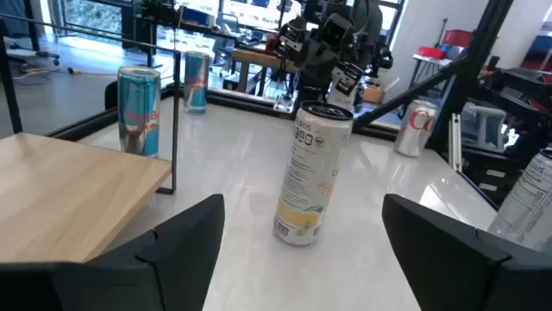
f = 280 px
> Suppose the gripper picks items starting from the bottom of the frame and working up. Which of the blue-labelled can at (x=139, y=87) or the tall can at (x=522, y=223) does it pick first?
the tall can
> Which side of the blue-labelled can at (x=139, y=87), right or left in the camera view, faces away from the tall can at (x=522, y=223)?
left
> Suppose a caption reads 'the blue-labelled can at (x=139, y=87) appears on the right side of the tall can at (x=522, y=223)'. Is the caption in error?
yes
